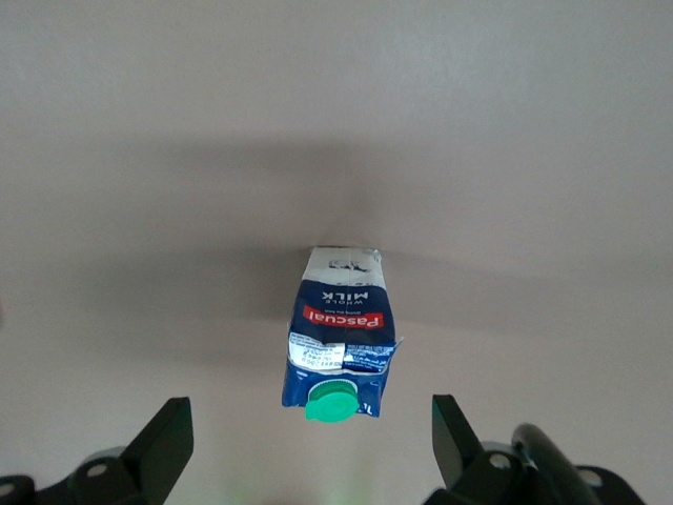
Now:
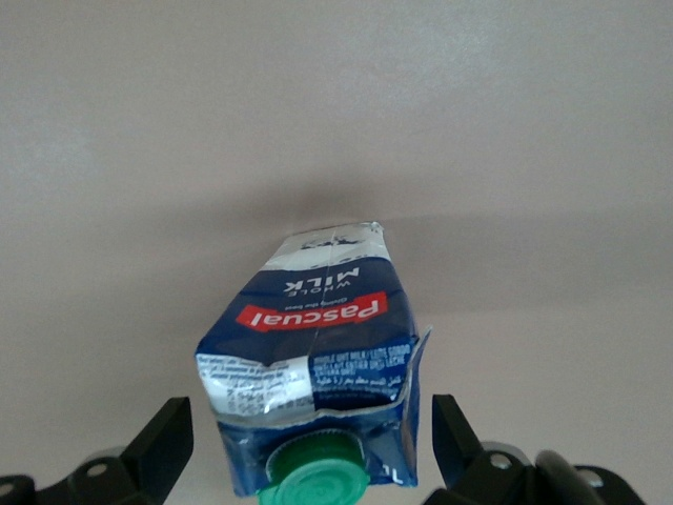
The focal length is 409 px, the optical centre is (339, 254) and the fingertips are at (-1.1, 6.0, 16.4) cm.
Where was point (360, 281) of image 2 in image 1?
[368, 302]
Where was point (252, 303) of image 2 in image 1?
[307, 304]
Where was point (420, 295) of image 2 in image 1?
[396, 306]
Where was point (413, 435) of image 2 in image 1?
[382, 390]
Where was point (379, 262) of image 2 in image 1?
[379, 291]
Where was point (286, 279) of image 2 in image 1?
[322, 289]
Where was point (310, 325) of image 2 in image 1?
[341, 325]
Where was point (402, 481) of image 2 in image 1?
[371, 413]
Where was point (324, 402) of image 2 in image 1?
[346, 366]
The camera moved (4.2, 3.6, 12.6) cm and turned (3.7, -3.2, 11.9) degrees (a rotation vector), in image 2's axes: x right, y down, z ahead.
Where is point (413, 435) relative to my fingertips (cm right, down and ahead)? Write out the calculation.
In image 1: (382, 390)
Lens distortion: small
Corrected for the turn = (382, 390) rotated by (-3.7, 3.2, -11.9) degrees = (437, 407)
Shift in y = 407 - 435 = -28 px
Pixels from centre = 407 - 254 = 153 px
Depth = (focal length × move down - pixels from centre × move ahead) / shift = (409 × 3.6 - 153 × 12.6) / (-28) = (1472.4 - 1927.8) / (-28) = -455.4 / (-28) = 16.3 cm
Right of the camera = (x - centre x) × depth / focal length = (413 - 339) × 16.3 / 409 = 2.9 cm
Down from the camera = (y - centre y) × depth / focal length = (435 - 254) × 16.3 / 409 = 7.2 cm
From the fingertips = (right, down, depth) - fingertips = (2.9, 7.2, 16.3) - (-1.1, 6.0, 16.4) = (4.0, 1.2, -0.1) cm
Between the fingers? maybe
